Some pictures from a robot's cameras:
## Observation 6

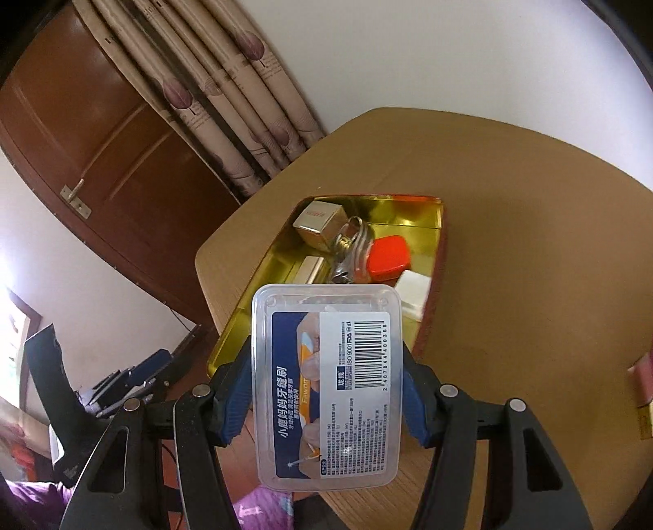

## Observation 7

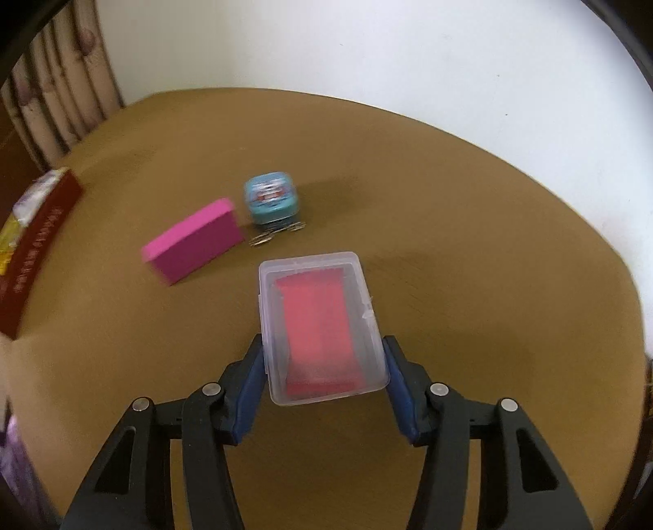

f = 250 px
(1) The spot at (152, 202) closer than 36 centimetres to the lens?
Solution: yes
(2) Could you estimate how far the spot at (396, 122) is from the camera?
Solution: 23.7 centimetres
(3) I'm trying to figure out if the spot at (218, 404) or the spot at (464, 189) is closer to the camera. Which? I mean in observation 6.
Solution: the spot at (218, 404)
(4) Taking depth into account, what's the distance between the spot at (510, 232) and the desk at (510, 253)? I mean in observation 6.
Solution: 2.8 centimetres
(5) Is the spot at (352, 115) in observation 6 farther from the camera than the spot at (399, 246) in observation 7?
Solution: yes
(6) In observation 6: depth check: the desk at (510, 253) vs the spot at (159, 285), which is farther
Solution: the spot at (159, 285)
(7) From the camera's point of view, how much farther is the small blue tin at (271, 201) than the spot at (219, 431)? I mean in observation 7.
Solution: 8.4 centimetres
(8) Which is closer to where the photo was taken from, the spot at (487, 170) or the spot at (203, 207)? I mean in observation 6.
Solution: the spot at (487, 170)
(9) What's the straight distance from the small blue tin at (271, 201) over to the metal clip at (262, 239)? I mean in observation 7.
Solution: 2.4 centimetres
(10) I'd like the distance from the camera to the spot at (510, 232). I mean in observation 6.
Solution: 21.0 centimetres
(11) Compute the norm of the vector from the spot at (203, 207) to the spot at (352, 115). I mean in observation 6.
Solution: 64.7 centimetres
